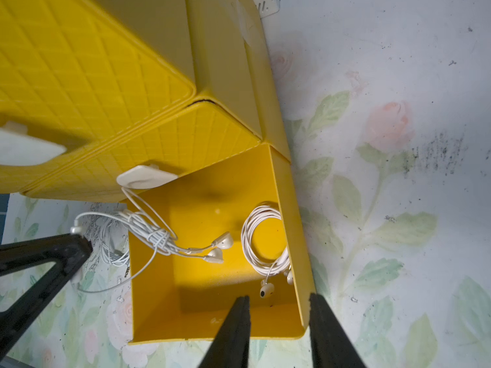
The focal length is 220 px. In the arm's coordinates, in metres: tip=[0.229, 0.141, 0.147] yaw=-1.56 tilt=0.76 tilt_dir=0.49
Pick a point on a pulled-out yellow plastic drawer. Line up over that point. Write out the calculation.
Pulled-out yellow plastic drawer: pixel (204, 203)
Going straight down, the gripper lands at: (330, 260)
Error right in the picture ≈ -0.157 m
Error up in the picture ≈ 0.057 m
Picture right, in the arm's axes = (cos(yaw), sin(yaw)) = (cos(-1.56), sin(-1.56)) = (0.011, -1.000)
Picture up, in the arm's axes = (-sin(yaw), cos(yaw)) = (1.000, 0.011)
Move = error right * picture right + error up * picture up = -0.157 * (0.011, -1.000) + 0.057 * (1.000, 0.011) = (0.055, 0.158) m
New position = tip + move = (0.229, 0.141) + (0.055, 0.158) = (0.284, 0.299) m
Length of the move = sqrt(0.055^2 + 0.158^2) = 0.167 m
Lined up before the move (within 0.02 m)? 0.167 >= 0.02, so no
